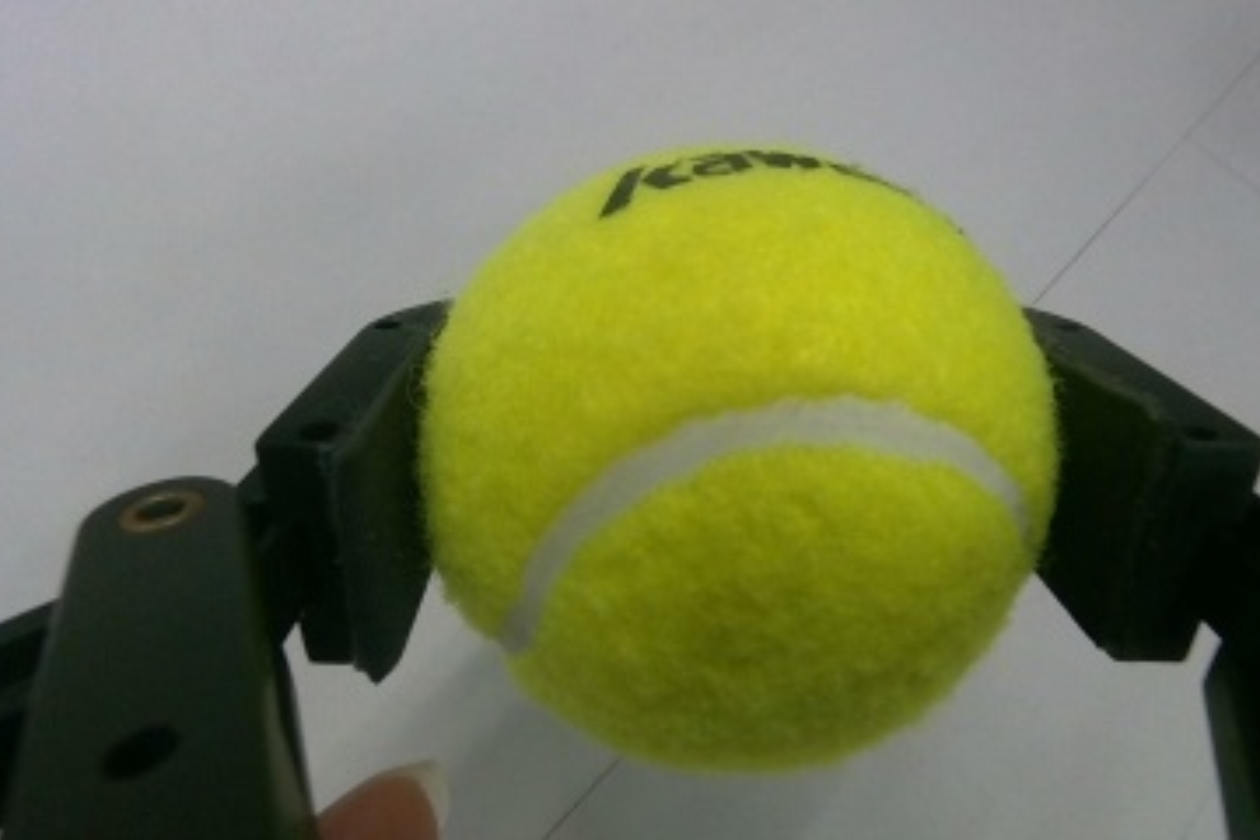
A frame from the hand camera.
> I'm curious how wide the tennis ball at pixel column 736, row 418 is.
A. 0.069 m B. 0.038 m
A.
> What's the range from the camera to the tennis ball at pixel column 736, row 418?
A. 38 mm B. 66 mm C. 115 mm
B.
